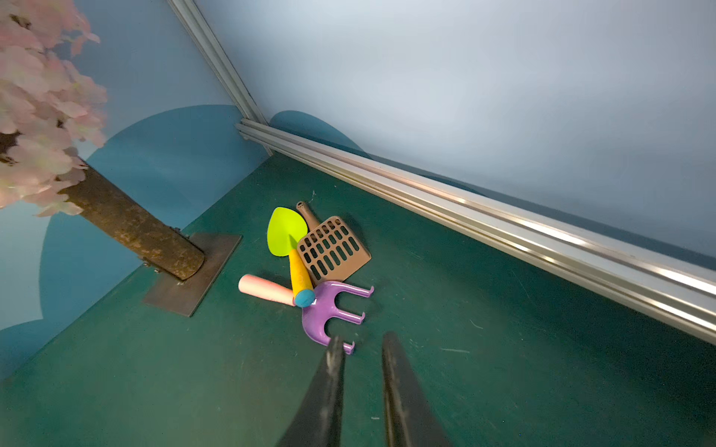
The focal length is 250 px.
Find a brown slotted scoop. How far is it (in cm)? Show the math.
Pixel: (332, 250)
Endpoints: (301, 257), (345, 223)
Size in the image = √((345 - 301)² + (257 - 223)²) = 56 px
True size ≈ 8.2 cm
Distance = focal length × true size / size in the image = 250 × 8.2 / 56 = 36.6 cm
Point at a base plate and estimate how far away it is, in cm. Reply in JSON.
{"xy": [177, 297], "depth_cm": 43.6}
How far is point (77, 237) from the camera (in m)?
0.477
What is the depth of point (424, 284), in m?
0.311
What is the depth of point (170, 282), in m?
0.465
